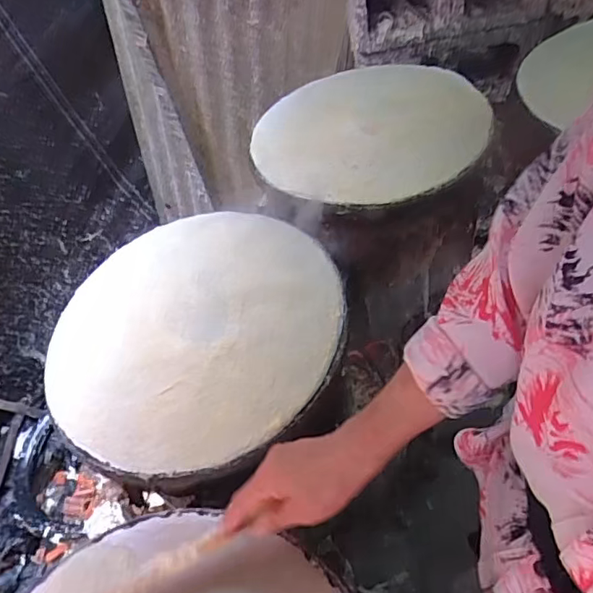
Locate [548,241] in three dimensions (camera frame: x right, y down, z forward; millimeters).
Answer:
(169, -37, 357)

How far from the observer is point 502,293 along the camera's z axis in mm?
410

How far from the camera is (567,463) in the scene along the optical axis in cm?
34.8

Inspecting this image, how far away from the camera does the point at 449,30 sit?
1.144 meters

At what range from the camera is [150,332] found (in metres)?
0.653

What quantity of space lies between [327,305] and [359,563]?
799mm

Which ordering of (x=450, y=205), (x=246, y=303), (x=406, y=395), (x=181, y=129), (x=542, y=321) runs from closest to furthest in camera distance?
(x=542, y=321) < (x=406, y=395) < (x=246, y=303) < (x=450, y=205) < (x=181, y=129)

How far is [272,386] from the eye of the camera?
59.4cm

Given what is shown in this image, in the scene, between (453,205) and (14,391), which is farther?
(14,391)

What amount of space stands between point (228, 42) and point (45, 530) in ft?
3.971

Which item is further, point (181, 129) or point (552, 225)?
point (181, 129)

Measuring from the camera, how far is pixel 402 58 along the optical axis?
1.157m

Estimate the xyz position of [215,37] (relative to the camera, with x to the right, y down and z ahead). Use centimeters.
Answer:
(-17.0, -54.1, 111.6)

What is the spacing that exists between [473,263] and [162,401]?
368 mm

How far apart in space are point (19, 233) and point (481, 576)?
4.383 feet

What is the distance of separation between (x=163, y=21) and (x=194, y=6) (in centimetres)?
7.0

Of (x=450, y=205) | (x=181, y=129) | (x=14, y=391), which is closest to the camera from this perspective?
(x=450, y=205)

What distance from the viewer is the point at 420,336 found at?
1.457 ft

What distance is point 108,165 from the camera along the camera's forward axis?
5.107ft

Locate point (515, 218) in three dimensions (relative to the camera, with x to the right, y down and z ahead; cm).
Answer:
(16.8, -6.0, 40.9)

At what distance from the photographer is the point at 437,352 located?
425 millimetres

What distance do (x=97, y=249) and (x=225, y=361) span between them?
3.824 feet

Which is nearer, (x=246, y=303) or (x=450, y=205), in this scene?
(x=246, y=303)
